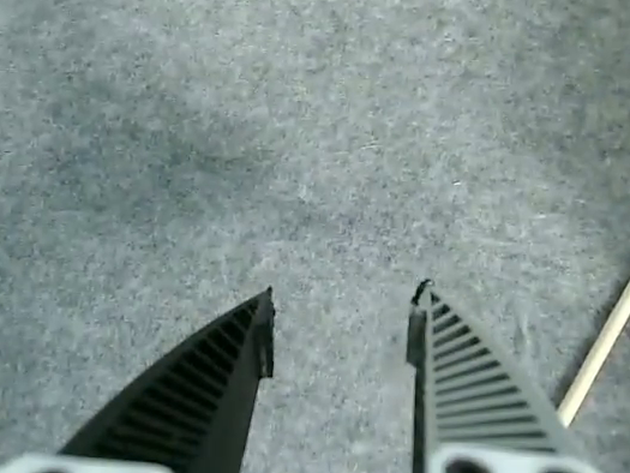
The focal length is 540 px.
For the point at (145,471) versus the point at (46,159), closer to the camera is the point at (145,471).
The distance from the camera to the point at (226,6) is 24.9 cm.
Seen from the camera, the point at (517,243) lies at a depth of 22.8 cm.
